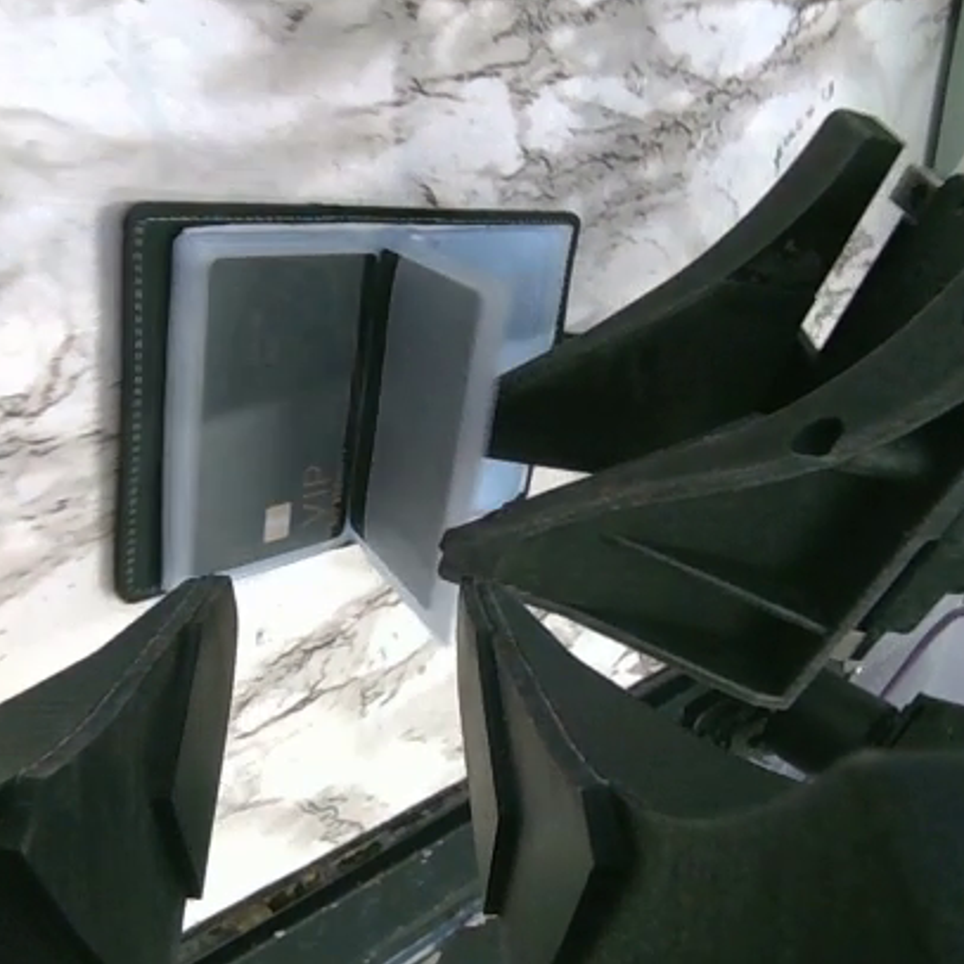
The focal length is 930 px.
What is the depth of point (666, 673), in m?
0.485
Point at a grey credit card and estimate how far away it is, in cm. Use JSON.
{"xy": [280, 316], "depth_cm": 23.4}
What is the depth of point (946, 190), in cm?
18.7
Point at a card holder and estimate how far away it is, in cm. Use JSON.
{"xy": [155, 351], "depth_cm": 22.1}
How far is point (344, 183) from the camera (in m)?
0.247
